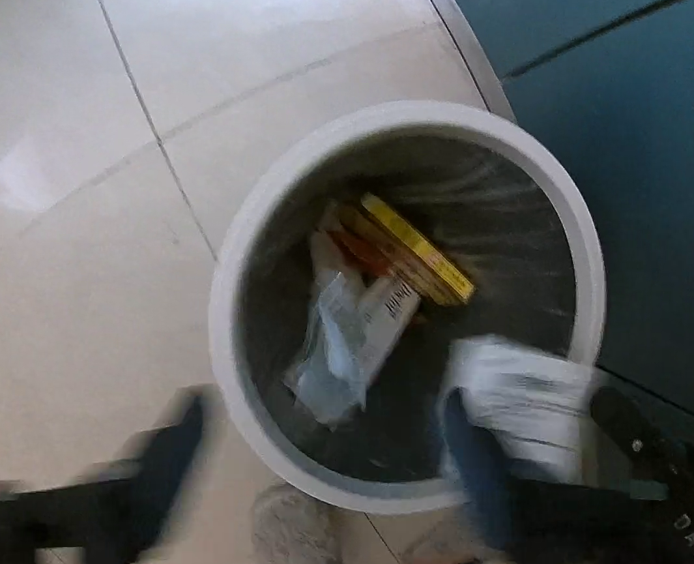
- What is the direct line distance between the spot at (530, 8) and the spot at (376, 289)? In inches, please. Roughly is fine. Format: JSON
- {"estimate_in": 11}
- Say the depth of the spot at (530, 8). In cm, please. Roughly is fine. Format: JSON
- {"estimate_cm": 24}
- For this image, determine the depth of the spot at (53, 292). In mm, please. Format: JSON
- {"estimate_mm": 395}
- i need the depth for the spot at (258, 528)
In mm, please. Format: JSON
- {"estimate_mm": 454}
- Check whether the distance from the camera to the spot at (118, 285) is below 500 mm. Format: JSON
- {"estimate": true}
